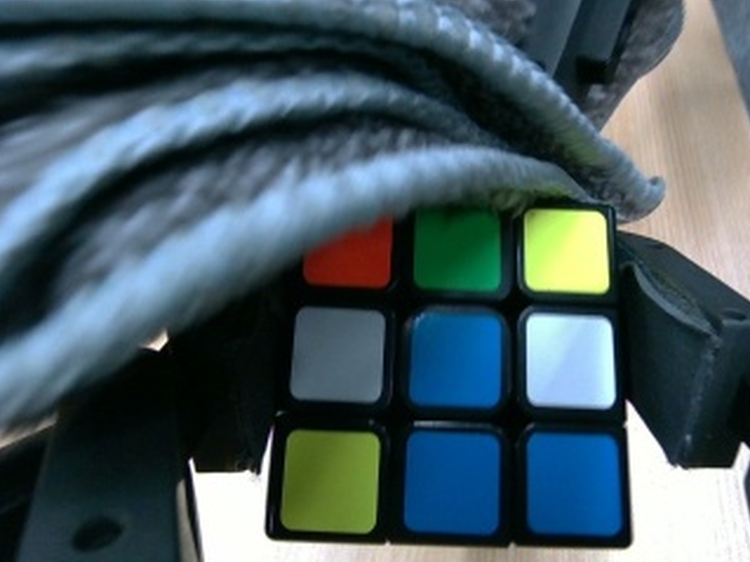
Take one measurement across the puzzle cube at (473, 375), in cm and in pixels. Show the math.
Physical size: about 5.4 cm
Opposite edges: (288, 375), (621, 375)
Size in pixels = 621 - 288 = 333 px
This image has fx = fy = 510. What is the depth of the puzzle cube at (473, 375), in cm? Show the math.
Depth = focal length * physical size / size in pixels = 510 * 5.4 / 333 = 8.3 cm
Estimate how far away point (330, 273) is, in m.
0.09
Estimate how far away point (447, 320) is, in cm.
8.4
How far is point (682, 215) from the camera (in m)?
0.22
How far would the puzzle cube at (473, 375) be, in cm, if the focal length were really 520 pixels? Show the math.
Depth = focal length * physical size / size in pixels = 520 * 5.4 / 333 = 8.4 cm
